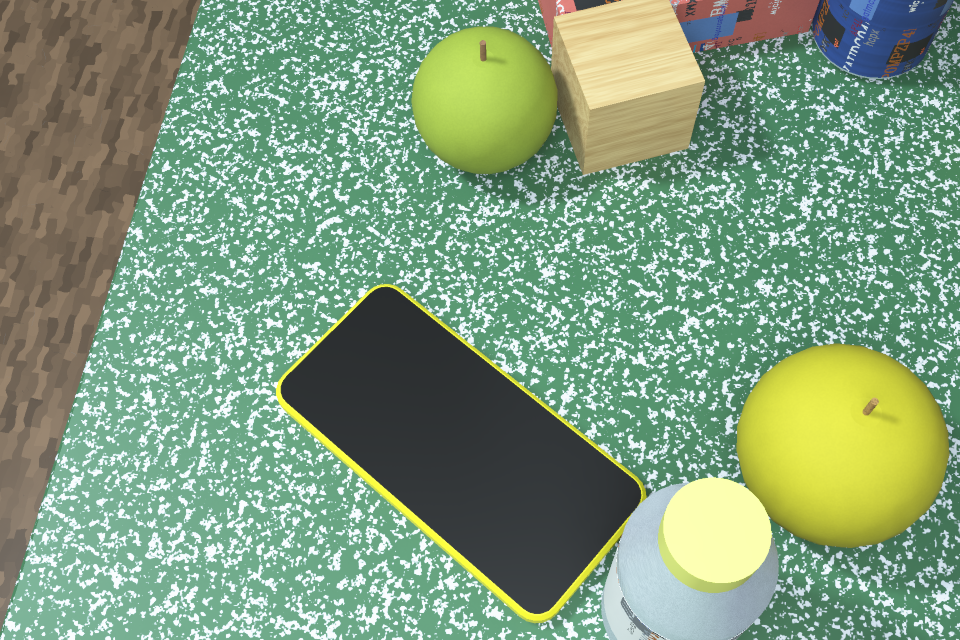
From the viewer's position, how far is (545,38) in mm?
536

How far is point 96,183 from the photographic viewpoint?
4.564ft

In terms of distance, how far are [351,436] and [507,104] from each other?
5.70 inches

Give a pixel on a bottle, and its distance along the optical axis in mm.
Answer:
(691, 565), 318 mm

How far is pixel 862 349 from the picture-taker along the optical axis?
15.98 inches

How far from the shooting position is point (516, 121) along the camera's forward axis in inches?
18.22

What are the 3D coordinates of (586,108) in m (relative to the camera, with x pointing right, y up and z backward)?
(0.043, 0.085, -0.465)

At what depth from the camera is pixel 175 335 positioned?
476mm

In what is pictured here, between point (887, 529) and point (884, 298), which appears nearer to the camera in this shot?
point (887, 529)

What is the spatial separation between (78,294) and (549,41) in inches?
36.99

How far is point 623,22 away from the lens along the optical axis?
18.82 inches

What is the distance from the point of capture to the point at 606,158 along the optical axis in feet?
1.63

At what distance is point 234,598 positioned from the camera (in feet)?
1.41

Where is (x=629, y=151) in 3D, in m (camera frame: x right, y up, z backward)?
(0.064, 0.073, -0.497)

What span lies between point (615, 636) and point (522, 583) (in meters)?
0.04

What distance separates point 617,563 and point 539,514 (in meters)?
0.07

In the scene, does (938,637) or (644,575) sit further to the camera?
(938,637)

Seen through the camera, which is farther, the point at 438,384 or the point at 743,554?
the point at 438,384
